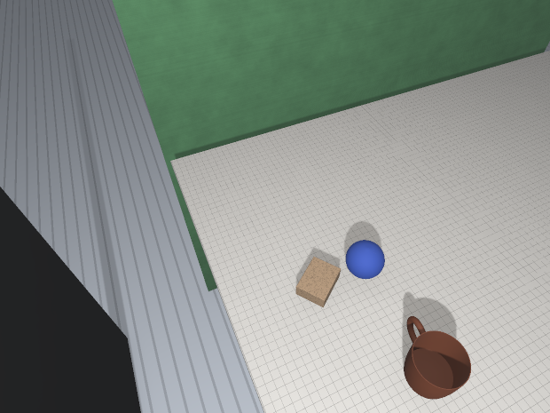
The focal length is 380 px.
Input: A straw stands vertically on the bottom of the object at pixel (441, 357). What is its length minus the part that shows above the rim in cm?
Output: 6.2
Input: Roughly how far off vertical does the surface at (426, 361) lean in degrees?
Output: 90
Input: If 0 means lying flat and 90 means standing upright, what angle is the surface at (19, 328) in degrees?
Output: 90
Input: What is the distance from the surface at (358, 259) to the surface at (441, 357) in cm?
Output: 19.6
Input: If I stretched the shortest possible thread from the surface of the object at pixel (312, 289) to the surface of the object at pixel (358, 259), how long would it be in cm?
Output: 1.2
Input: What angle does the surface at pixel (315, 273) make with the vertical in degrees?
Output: 90
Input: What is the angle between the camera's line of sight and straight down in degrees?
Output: 40
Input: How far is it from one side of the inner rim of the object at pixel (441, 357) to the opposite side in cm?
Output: 7.9
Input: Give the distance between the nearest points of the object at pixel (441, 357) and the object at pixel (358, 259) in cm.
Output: 8.9
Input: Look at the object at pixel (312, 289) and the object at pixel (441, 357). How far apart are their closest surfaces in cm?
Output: 13.2
